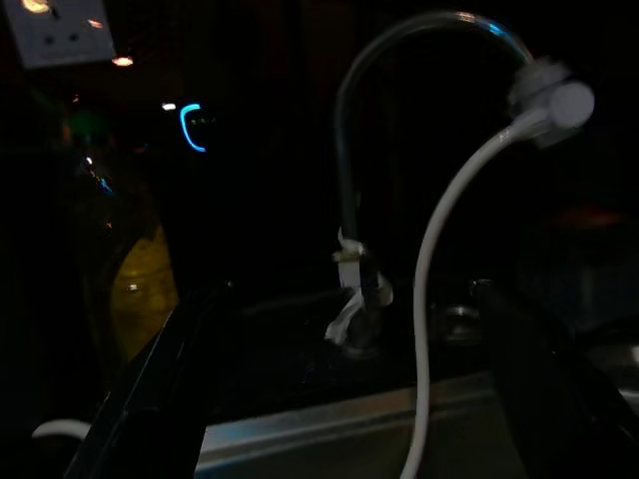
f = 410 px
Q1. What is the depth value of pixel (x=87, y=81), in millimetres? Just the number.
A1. 379

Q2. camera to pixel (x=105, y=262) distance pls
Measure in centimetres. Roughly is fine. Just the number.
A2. 37

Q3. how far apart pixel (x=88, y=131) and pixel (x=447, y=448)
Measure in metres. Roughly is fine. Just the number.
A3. 0.41

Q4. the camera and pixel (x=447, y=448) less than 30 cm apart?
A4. No

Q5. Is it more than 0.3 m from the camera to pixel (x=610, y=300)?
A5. Yes

